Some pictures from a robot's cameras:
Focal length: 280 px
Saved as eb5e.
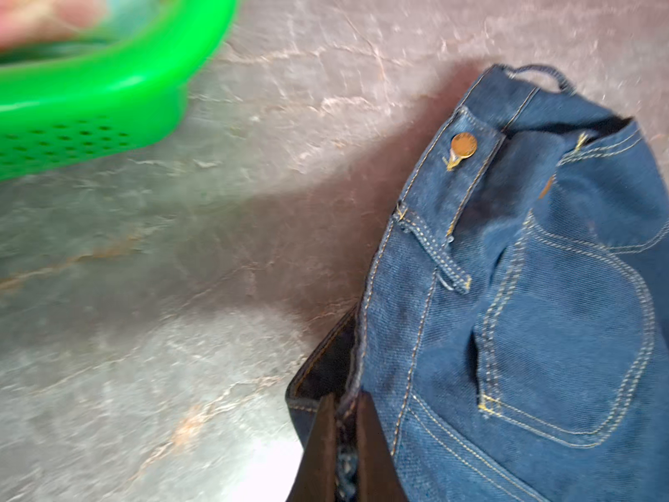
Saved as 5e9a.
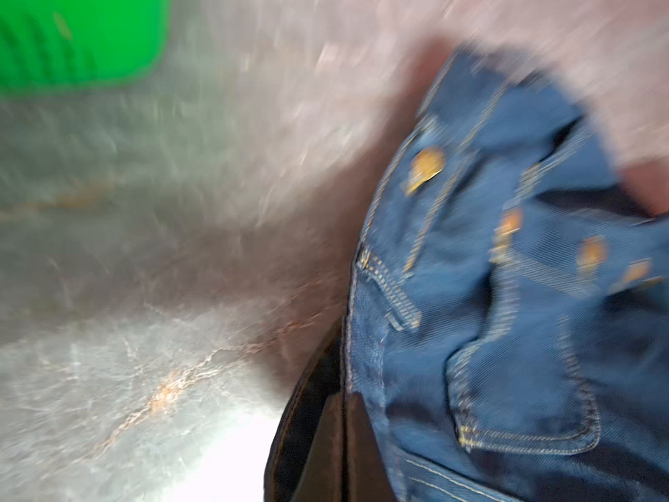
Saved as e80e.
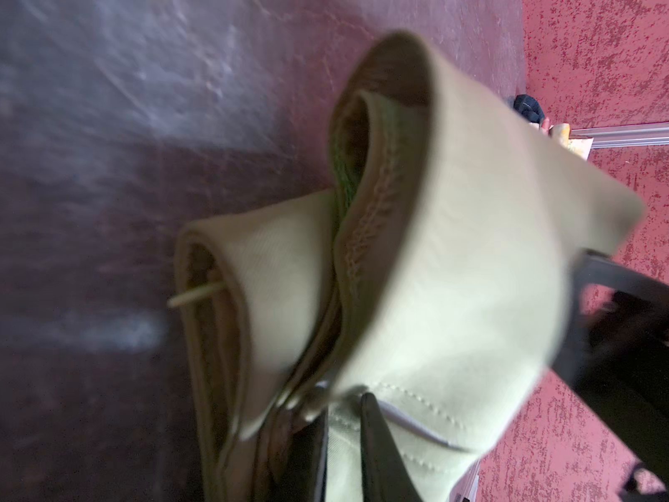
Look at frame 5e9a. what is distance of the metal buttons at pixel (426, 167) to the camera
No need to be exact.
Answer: Around 17 cm.
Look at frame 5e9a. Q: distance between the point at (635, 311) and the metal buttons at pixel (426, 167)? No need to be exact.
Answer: Around 22 cm.
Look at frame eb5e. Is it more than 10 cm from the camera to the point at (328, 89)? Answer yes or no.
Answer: Yes.
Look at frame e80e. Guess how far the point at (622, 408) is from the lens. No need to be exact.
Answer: Around 13 cm.
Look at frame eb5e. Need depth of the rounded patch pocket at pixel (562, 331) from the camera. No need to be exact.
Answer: Around 18 cm.
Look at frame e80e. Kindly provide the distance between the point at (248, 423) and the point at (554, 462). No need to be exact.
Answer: Around 86 cm.
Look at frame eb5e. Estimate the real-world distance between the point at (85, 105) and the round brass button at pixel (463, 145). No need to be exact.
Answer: Around 20 cm.
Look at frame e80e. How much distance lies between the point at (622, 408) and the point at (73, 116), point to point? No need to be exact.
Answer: Around 22 cm.
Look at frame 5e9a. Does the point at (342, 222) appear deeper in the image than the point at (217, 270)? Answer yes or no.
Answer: Yes.
